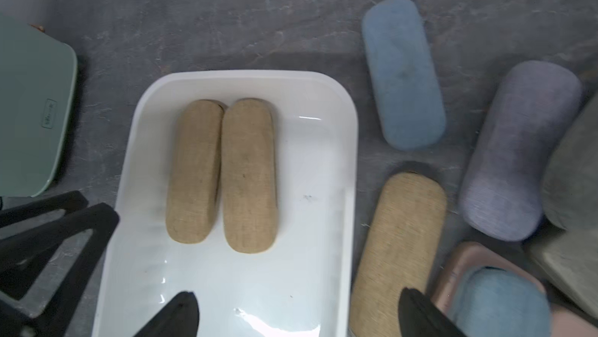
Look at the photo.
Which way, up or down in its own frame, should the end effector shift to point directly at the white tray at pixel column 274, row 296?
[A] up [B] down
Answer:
[B] down
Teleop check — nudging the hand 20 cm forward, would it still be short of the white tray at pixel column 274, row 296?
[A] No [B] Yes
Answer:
[A] No
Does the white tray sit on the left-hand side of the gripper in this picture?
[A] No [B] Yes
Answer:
[B] Yes
